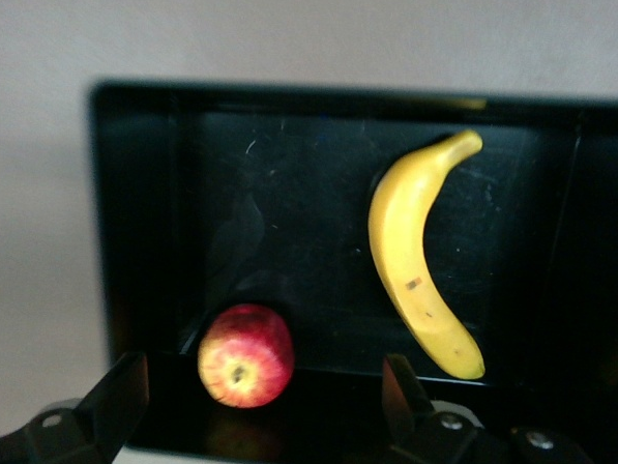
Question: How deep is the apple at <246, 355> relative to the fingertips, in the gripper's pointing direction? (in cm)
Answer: That'd be 11.3 centimetres.

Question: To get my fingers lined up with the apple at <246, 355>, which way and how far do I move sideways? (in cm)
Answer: Looks like 2.0 centimetres left.

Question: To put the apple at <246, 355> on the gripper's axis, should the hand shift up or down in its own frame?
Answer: Shift down.

